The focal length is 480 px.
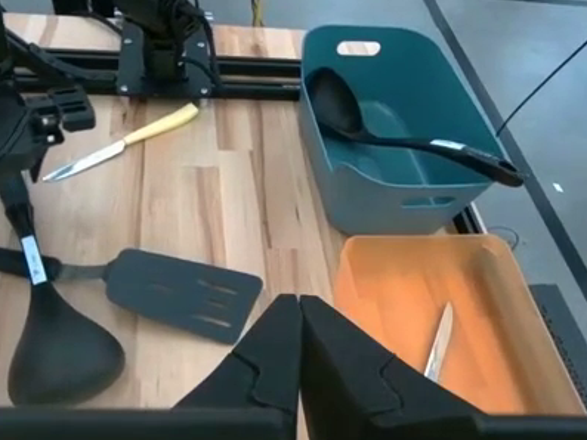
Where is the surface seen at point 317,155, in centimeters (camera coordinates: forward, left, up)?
(58.2, -2.7, 7.7)

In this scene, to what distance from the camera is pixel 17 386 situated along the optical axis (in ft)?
1.242

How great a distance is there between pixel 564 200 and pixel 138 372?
6.491 feet

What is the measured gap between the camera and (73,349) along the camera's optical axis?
0.396 metres

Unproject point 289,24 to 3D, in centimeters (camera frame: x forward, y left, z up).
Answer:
(240.9, 2.6, 97.1)

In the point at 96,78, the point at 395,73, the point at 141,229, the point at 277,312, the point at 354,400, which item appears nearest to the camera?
the point at 354,400

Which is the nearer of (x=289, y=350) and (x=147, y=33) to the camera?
(x=289, y=350)

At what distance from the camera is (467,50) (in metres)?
2.535

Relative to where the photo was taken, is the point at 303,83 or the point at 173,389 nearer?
the point at 173,389

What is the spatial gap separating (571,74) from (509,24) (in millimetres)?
459

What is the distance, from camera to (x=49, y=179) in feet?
1.779

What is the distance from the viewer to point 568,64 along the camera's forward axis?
2.632 meters

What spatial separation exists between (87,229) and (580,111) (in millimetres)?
2507

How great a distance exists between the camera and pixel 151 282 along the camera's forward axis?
18.46 inches

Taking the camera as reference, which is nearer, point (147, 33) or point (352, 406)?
point (352, 406)

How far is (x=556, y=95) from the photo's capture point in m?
2.430

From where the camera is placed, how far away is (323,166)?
22.17 inches

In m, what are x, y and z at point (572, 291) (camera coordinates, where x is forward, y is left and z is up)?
(1.704, -0.957, -0.248)

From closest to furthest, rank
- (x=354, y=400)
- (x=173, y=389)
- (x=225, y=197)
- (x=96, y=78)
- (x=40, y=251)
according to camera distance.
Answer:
(x=354, y=400) → (x=173, y=389) → (x=40, y=251) → (x=225, y=197) → (x=96, y=78)

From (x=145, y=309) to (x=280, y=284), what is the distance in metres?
0.146

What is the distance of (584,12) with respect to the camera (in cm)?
303.3

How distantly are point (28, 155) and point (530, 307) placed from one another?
49.2 centimetres

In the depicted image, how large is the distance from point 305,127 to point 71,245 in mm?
321
